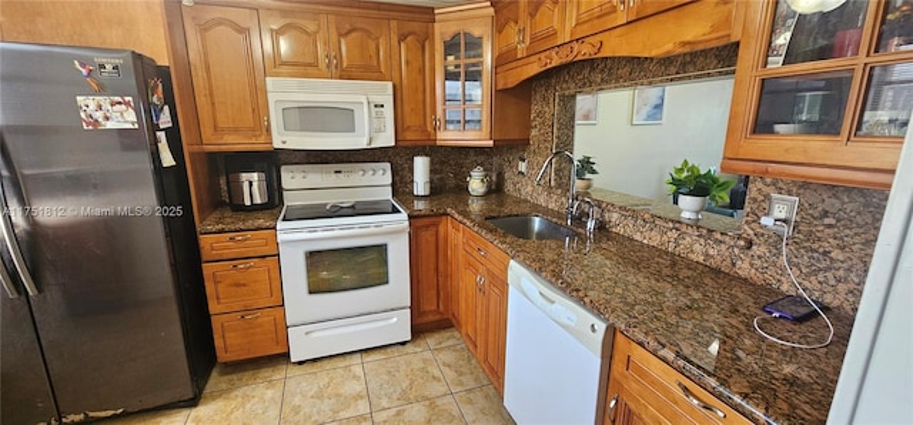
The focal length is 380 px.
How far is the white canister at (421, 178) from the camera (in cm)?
275.8
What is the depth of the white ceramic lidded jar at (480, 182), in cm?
277.9
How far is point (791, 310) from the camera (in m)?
1.079
